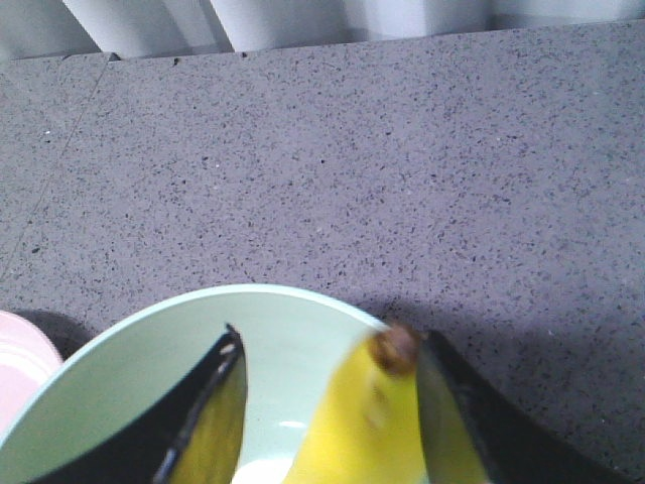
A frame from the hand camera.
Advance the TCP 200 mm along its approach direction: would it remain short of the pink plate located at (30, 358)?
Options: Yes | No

No

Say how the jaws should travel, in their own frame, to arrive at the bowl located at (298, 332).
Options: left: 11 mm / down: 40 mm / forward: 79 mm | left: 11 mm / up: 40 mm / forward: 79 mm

left: 11 mm / down: 40 mm / forward: 79 mm

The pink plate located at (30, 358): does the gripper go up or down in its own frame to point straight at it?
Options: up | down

down

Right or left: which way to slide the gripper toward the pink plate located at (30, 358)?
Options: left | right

left

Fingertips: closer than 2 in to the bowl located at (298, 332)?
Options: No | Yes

No

